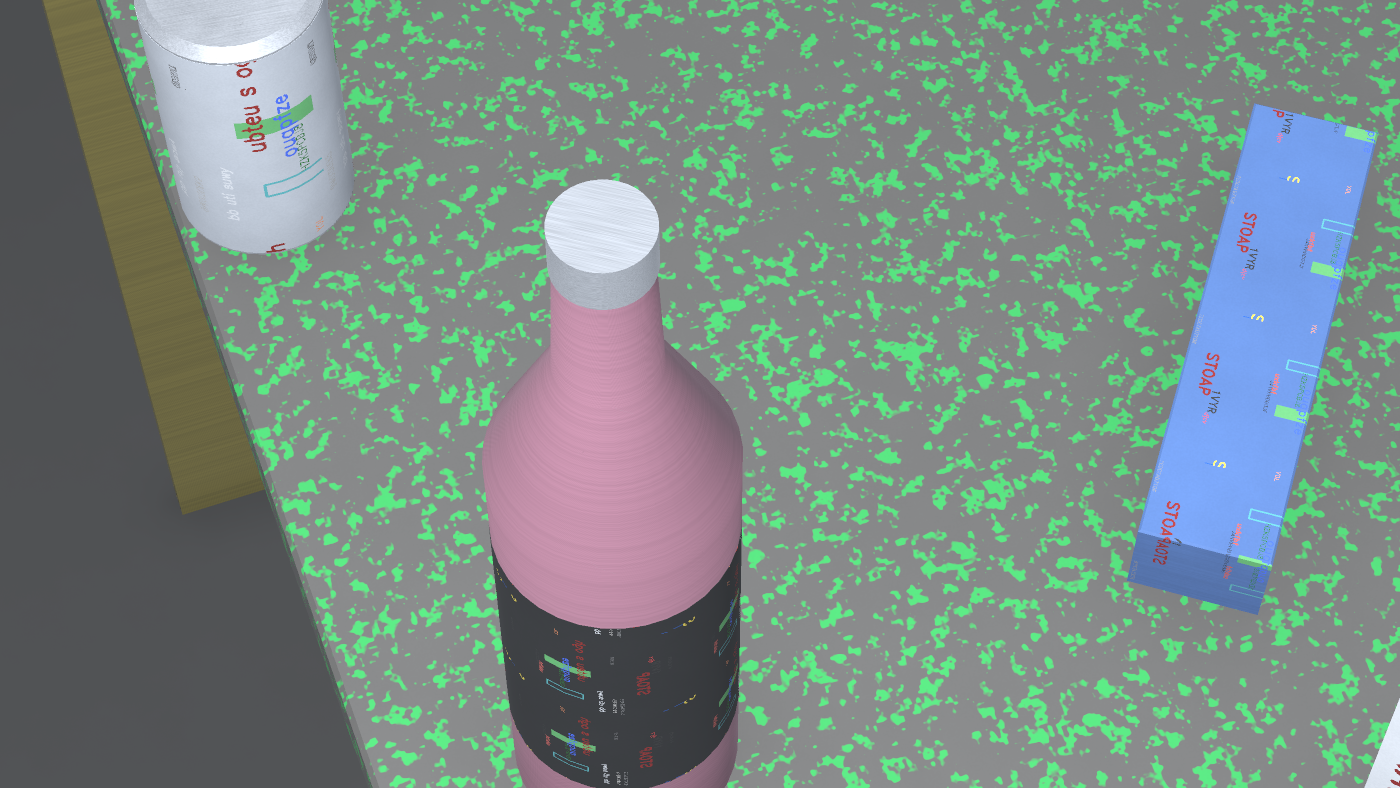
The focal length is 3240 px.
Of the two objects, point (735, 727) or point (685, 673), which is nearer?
point (685, 673)

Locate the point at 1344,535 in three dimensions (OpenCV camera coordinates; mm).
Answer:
(227, 50, 1143)

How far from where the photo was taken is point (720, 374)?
117.9 centimetres

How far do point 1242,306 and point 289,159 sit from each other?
0.34 m

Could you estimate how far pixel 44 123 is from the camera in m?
2.26

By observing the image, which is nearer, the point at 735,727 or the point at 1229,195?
the point at 735,727

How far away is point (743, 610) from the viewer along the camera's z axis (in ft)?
3.70

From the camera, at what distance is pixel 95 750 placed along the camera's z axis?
2.00 metres

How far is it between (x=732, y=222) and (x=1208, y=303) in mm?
183

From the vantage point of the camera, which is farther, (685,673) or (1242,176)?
(1242,176)

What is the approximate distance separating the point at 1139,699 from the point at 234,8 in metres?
0.39

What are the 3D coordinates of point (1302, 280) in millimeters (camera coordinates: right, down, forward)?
(215, -41, 1158)

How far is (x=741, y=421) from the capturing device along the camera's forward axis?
1168 mm

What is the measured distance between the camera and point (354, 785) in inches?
78.12

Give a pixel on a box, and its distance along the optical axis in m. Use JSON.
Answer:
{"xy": [1253, 361], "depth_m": 1.139}

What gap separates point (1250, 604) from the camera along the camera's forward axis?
1120 mm

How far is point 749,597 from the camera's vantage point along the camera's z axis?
1.13m

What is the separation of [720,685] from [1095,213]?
29.0 centimetres
